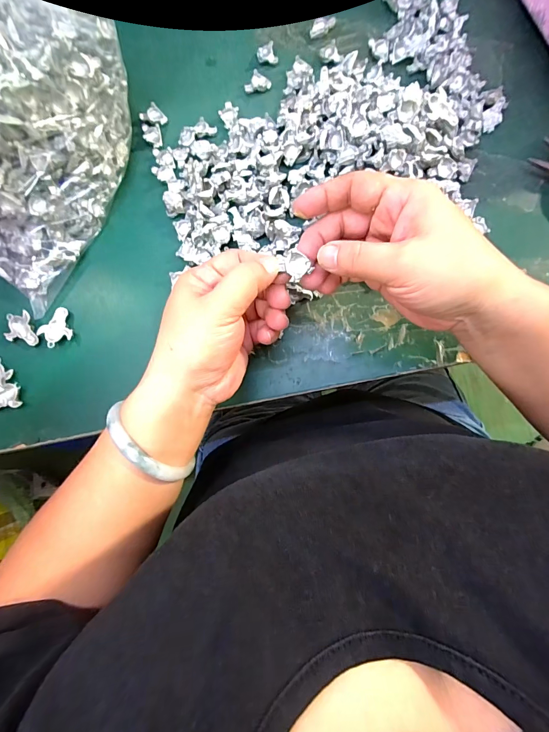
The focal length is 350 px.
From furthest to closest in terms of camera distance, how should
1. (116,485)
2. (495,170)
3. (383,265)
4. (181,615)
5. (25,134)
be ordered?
(495,170) > (25,134) > (116,485) > (383,265) > (181,615)

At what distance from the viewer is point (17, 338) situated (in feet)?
1.025

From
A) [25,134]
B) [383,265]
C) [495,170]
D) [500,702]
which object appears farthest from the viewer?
[495,170]

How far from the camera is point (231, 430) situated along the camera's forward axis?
0.431m

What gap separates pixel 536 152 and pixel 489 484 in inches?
11.46

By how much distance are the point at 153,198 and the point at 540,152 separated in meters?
0.338

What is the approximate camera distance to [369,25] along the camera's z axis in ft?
1.079

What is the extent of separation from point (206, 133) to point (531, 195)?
28.9 centimetres

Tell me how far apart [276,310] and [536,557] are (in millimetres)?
180

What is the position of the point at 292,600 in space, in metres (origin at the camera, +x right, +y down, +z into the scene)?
(0.007, 0.094, 0.140)

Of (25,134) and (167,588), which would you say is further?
(25,134)

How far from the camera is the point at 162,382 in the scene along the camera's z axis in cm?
20.6

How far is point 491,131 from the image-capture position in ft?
0.981

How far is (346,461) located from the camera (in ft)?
0.703

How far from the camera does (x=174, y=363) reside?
20.2 centimetres

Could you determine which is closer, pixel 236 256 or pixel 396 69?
pixel 236 256

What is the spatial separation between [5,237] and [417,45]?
1.314 ft

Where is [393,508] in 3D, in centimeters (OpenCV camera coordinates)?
(5.7, 6.9, 16.9)

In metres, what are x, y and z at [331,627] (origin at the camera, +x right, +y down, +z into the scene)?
(0.022, 0.099, 0.132)

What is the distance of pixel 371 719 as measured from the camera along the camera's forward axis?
11.7 cm

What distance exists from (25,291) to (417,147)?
1.184 feet

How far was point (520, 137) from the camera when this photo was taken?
301mm

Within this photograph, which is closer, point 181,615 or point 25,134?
point 181,615
